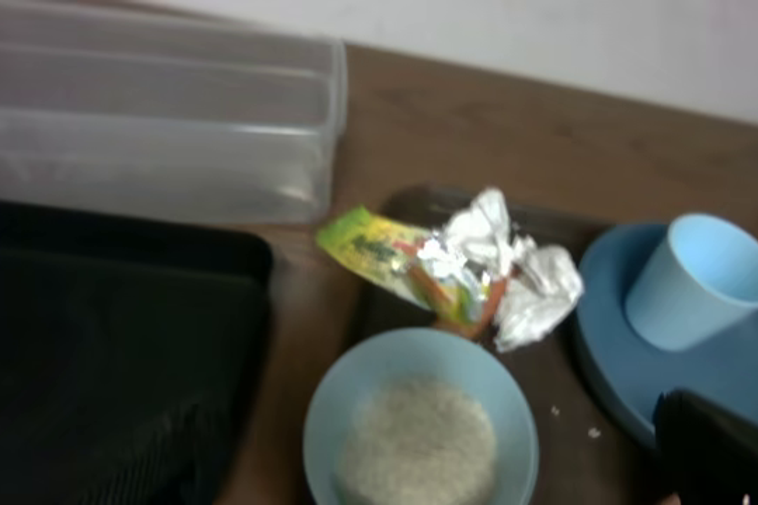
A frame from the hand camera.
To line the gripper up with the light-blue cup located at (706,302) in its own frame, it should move 7in right and 3in down.
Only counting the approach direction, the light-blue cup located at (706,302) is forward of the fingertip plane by 7in.
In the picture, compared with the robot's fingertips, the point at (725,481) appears lower.
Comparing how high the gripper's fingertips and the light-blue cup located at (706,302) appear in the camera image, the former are lower.
